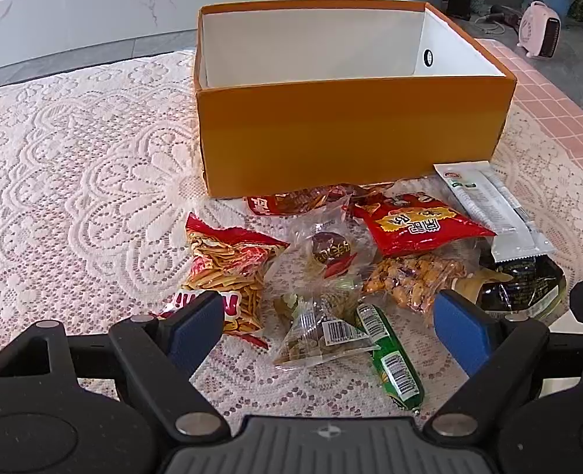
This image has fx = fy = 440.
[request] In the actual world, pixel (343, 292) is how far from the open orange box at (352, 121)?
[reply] ~14.4 centimetres
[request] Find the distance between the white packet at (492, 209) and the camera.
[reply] ~35.0 centimetres
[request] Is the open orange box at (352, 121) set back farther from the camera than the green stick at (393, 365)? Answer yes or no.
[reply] Yes
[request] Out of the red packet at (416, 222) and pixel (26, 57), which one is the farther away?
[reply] Pixel (26, 57)
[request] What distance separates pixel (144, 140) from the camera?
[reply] ~46.2 centimetres
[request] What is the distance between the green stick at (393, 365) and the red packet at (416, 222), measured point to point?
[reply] ~10.9 centimetres
